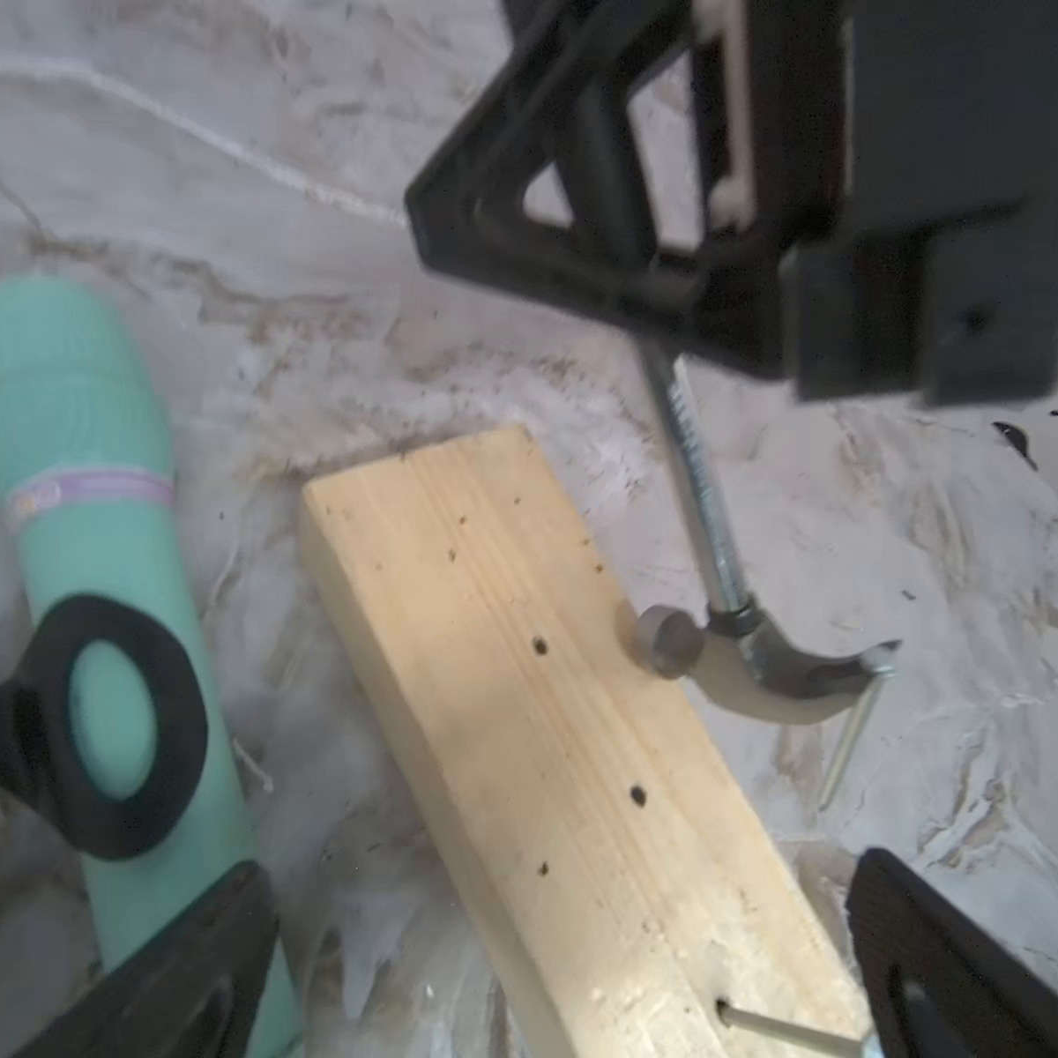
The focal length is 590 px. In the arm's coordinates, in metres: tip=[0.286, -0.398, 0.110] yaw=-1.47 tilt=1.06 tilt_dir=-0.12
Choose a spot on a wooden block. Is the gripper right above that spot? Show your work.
Wooden block: pixel (626, 883)
Spot straight below the gripper: (438, 909)
Error right in the picture ≈ 0.040 m
Error up in the picture ≈ 0.005 m
Picture right, in the arm's axes = (cos(yaw), sin(yaw)) = (cos(-1.47), sin(-1.47)) = (0.101, -0.995)
Picture up, in the arm's axes = (-sin(yaw), cos(yaw)) = (0.995, 0.101)
Move = error right × picture right + error up × picture up = 0.040 × (0.101, -0.995) + 0.005 × (0.995, 0.101) = (0.009, -0.039) m
Target = tip + move = (0.286, -0.398) + (0.009, -0.039) = (0.295, -0.437) m
Length of the move = √(0.009² + (-0.039)²) = 0.040 m
Lined up (within 0.02 m)? 0.040 ≥ 0.02, so no
